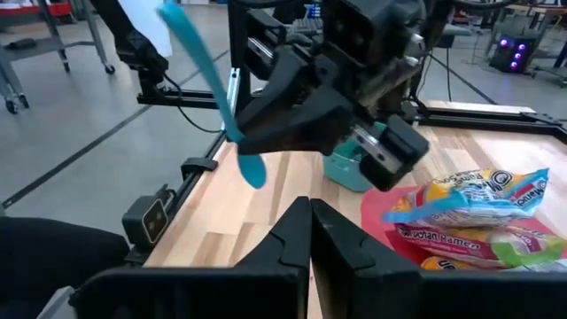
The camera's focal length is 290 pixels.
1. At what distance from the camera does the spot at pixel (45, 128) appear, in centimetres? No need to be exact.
~249 centimetres
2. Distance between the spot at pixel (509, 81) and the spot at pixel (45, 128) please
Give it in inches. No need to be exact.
~207 inches
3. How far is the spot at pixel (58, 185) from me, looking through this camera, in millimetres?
~1837 millimetres
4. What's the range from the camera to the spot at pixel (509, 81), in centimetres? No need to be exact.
~376 centimetres
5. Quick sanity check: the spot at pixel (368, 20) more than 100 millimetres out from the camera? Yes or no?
yes
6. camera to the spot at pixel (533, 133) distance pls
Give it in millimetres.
~659 millimetres
